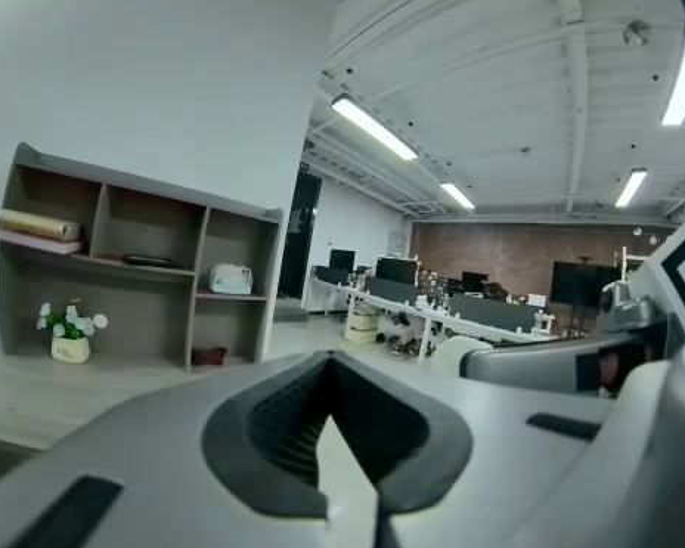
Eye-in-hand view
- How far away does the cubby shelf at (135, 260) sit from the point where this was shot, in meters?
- Approx. 0.459 m
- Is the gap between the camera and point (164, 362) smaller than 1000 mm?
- Yes
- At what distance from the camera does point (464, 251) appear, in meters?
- Approx. 4.550 m
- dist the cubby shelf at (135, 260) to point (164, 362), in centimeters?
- Approx. 36.6 cm
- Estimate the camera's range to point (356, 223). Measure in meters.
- Approx. 4.383 m
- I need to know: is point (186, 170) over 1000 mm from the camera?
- No
